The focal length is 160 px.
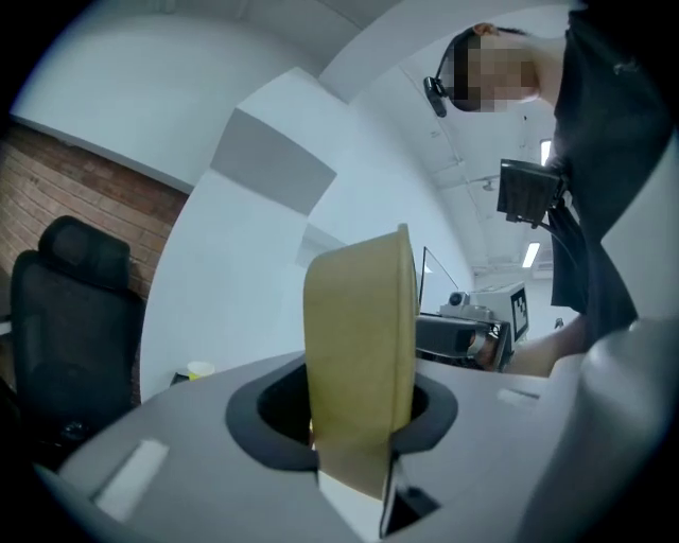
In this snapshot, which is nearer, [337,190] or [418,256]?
[337,190]

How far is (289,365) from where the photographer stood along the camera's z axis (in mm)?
81

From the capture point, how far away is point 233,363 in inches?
16.28

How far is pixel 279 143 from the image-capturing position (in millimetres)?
411

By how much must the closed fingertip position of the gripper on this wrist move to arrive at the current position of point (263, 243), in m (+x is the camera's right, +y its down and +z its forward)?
(-0.260, -0.146, 0.395)

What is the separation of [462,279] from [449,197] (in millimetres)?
1472

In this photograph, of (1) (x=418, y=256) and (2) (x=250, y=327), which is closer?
(2) (x=250, y=327)

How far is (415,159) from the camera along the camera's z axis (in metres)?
1.611

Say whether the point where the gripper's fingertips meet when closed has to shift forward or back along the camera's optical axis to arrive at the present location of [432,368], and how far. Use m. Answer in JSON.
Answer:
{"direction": "back", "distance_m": 0.039}

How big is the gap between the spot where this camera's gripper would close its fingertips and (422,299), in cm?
100.6

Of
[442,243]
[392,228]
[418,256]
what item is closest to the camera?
[392,228]

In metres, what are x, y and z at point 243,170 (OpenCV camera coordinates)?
(-0.315, -0.334, 0.432)

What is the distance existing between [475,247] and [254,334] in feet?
13.777

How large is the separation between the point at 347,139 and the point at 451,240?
235.5 centimetres

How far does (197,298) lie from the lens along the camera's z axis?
1.224 feet

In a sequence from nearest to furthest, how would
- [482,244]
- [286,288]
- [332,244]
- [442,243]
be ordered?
[286,288] → [332,244] → [442,243] → [482,244]

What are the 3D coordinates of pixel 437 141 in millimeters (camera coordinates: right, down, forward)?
(1130, -1487, 1362)

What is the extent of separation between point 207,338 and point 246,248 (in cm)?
30.5

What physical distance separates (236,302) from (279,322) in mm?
264

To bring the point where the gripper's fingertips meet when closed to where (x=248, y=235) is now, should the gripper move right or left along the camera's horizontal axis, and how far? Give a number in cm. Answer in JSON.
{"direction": "left", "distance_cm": 30.1}

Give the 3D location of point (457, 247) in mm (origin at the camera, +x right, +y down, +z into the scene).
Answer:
(2115, -417, 2458)

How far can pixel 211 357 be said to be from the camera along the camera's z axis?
37.5cm

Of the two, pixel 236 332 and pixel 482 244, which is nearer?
pixel 236 332

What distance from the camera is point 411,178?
1.413 metres

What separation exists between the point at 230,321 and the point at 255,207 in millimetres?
381

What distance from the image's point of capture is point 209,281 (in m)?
0.397

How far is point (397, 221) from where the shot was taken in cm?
112.3
